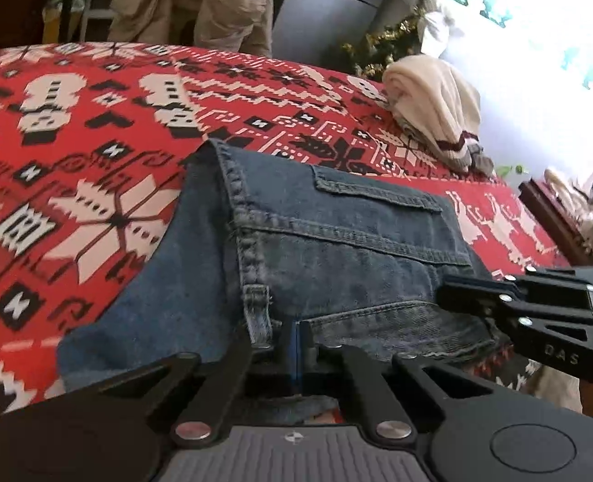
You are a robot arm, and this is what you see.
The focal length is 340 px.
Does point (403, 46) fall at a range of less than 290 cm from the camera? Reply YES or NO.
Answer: YES.
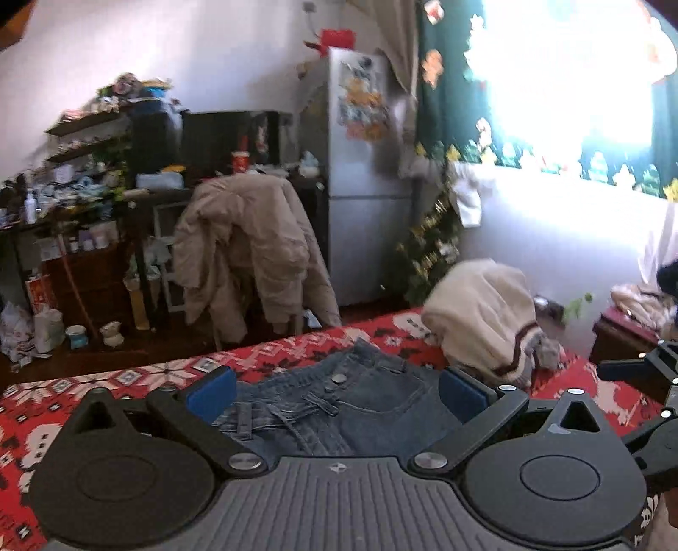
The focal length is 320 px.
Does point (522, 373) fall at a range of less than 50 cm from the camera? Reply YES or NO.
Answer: YES.
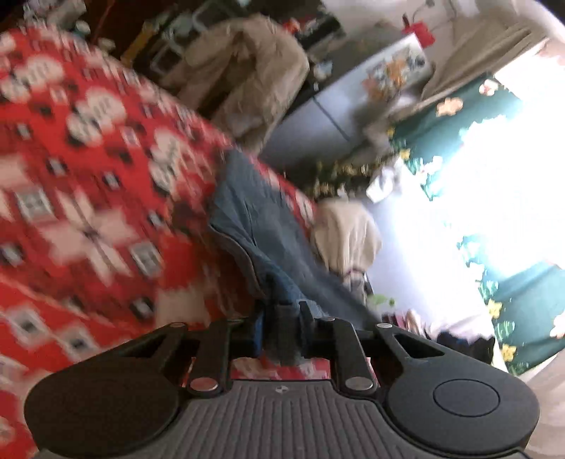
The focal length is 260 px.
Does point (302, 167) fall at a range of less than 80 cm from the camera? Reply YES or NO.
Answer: NO.
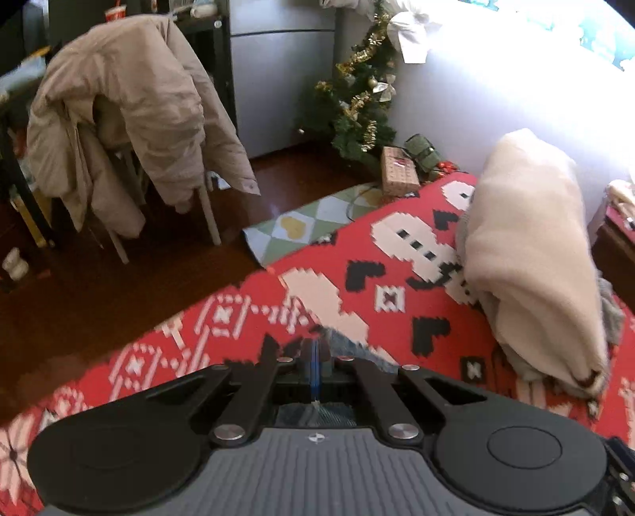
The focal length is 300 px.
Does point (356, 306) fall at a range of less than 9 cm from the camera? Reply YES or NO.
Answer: NO.
